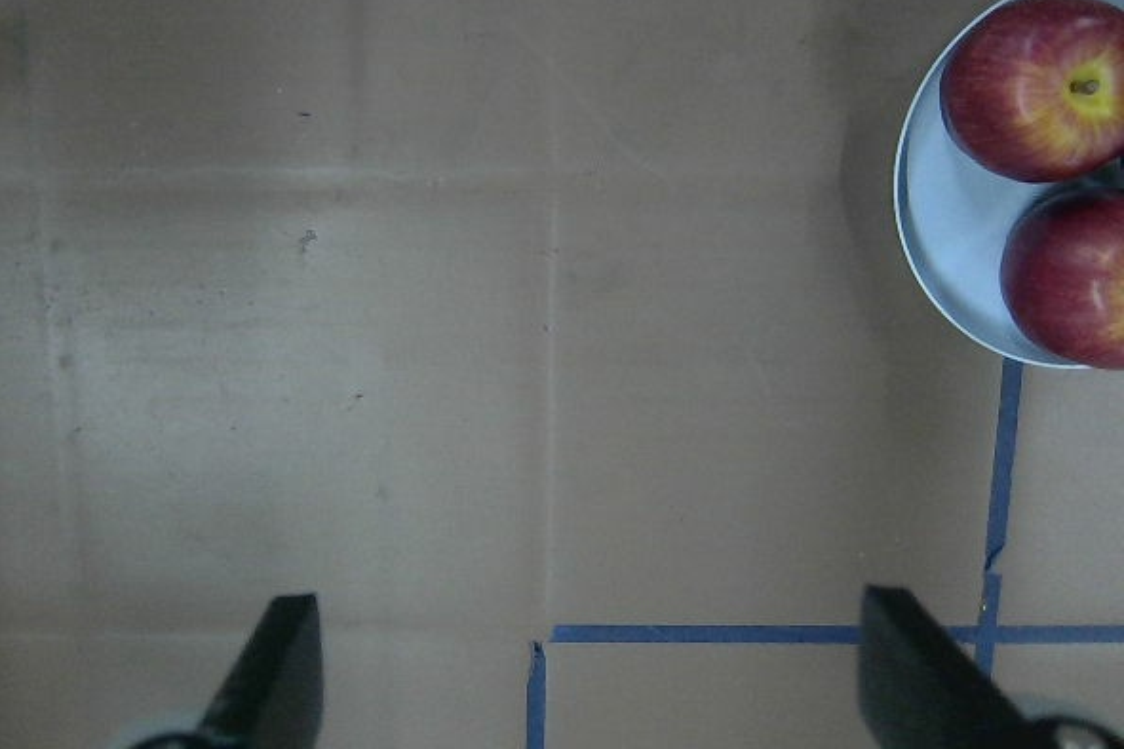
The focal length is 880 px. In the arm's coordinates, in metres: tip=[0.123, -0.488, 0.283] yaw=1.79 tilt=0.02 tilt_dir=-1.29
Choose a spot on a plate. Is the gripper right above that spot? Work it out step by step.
Plate: pixel (957, 208)
Where the gripper would land: (556, 357)
Offset right in the image ≈ 0.191 m
Offset up in the image ≈ 0.071 m
Image right, in the arm's axes = (cos(yaw), sin(yaw)) = (cos(1.79), sin(1.79)) = (-0.217, 0.976)
Image up, in the arm's axes = (-sin(yaw), cos(yaw)) = (-0.976, -0.217)
Move = offset right * image right + offset up * image up = 0.191 * (-0.217, 0.976) + 0.071 * (-0.976, -0.217) = (-0.111, 0.171) m
Target = tip + move = (0.123, -0.488) + (-0.111, 0.171) = (0.012, -0.317) m
Length of the move = sqrt((-0.111)^2 + 0.171^2) = 0.204 m
Lined up (within 0.02 m)? 0.204 >= 0.02, so no
